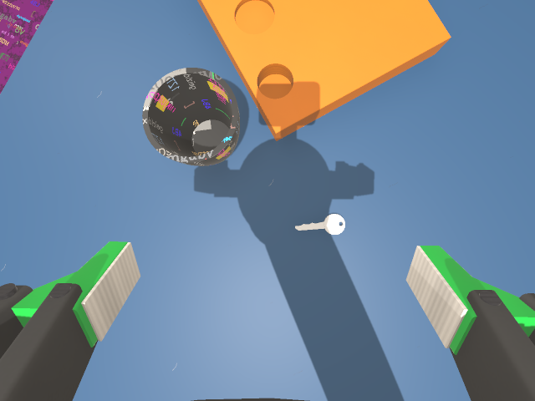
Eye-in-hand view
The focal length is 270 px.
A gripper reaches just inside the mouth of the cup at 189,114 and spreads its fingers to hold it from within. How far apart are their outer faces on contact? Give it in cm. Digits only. 6.7
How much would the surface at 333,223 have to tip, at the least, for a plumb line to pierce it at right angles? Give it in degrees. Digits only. 0
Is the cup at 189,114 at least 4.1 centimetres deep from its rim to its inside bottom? yes
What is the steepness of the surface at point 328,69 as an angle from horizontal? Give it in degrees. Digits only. 0
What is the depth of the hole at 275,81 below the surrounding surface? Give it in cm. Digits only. 1.9
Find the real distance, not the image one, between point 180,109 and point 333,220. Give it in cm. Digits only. 17.9
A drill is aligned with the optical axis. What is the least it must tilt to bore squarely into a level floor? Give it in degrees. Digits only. 4
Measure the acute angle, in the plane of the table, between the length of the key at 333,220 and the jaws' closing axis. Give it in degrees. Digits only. 4
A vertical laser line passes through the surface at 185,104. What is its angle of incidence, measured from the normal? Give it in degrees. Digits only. 79
